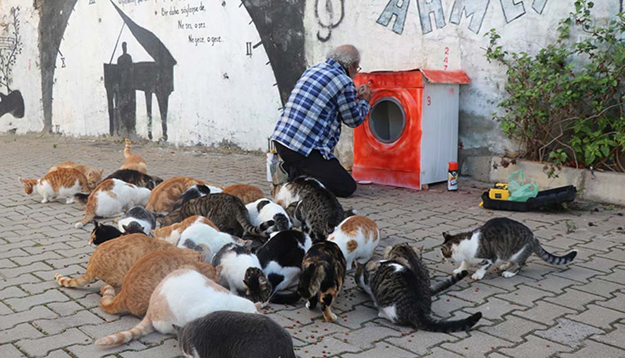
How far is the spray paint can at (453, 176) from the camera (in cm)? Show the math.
Endpoints: (453, 161), (452, 191)
Real span ~ 34.5 cm
Apparent span = sqrt((453 - 452)**2 + (191 - 161)**2) = 30 px
Focal length ~ 610 px
Depth = focal length * real span / apparent span = 610 * 34.5 / 30 = 701.5 cm
